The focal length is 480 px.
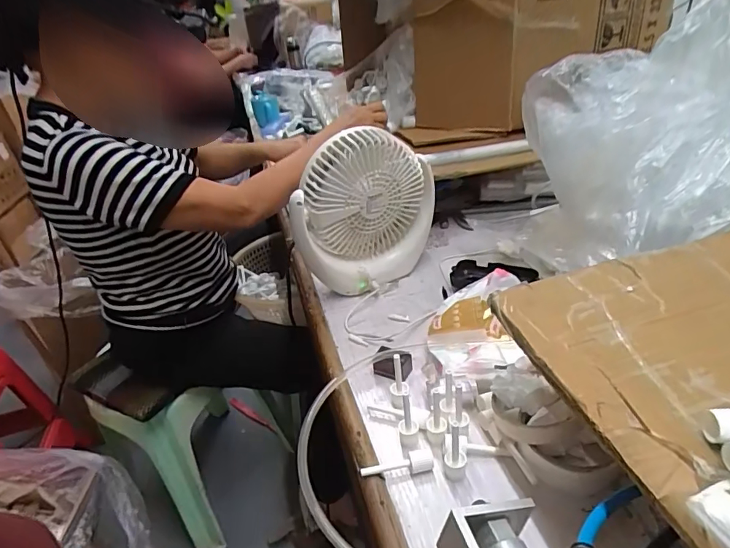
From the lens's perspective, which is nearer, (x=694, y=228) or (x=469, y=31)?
(x=694, y=228)

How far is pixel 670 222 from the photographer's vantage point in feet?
1.530

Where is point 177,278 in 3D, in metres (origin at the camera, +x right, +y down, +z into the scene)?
(-0.338, 0.008, 0.863)

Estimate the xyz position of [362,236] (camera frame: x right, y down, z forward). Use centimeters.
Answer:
(-0.3, -5.1, 65.9)

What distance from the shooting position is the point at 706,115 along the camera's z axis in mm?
474

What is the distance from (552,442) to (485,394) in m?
0.083

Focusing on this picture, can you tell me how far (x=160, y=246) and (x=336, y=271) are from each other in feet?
1.054

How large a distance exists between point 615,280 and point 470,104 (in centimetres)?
66.9

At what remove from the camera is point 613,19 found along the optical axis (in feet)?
2.502

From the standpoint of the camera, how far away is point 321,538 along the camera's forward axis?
1.047 m

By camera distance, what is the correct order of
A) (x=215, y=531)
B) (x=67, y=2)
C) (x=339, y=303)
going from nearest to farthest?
(x=339, y=303)
(x=67, y=2)
(x=215, y=531)

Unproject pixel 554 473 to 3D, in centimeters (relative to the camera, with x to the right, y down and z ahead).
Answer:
(15.6, 16.5, 39.5)

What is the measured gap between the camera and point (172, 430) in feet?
3.159

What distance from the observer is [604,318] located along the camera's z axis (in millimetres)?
370

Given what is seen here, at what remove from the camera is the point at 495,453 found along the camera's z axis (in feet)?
1.429

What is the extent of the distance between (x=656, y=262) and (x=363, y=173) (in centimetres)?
32.9

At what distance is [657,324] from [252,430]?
128.5 cm

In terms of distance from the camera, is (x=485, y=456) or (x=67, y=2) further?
(x=67, y=2)

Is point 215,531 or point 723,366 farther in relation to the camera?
point 215,531

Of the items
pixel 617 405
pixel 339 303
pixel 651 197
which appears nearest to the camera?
pixel 617 405

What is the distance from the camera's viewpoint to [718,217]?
0.443 meters

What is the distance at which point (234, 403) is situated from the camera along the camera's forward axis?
149.0 cm

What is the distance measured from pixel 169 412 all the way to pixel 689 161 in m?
0.940
